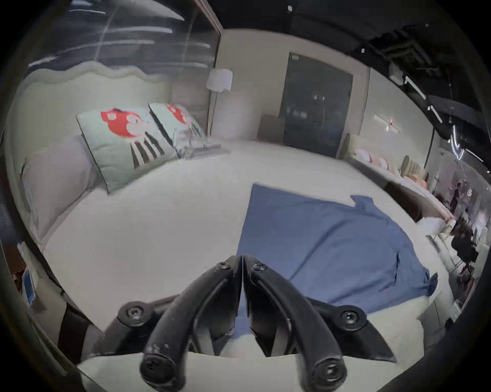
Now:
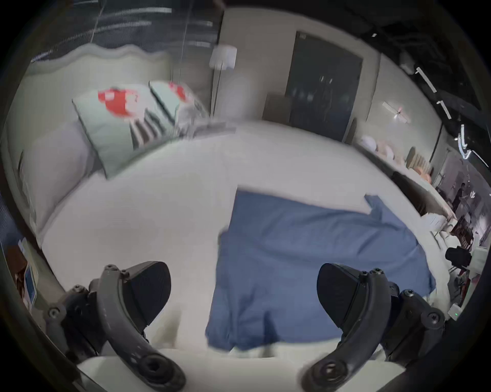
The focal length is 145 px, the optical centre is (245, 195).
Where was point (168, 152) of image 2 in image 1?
[167, 172]
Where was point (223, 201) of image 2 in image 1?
[218, 219]
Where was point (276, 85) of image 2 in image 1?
[270, 105]
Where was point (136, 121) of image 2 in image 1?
[137, 142]
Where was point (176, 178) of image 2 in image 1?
[174, 197]
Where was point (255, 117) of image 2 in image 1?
[250, 138]
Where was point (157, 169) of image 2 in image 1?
[157, 189]
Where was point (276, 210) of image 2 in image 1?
[267, 226]
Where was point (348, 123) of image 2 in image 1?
[341, 139]
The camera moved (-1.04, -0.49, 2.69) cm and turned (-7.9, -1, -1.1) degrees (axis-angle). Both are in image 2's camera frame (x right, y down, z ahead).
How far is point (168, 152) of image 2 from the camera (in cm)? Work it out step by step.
In image 1: (167, 172)
Lens distortion: too large to triangulate
Depth by eye ≈ 49.3 cm
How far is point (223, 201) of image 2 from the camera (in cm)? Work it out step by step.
In image 1: (218, 219)
Lens distortion: small
Without the rotation = (218, 219) rotated by (7.9, 1, 1.1) degrees = (221, 198)
Disparity in y = 198 - 201 = -3 px, too small to triangulate
Depth by eye ≈ 32.6 cm
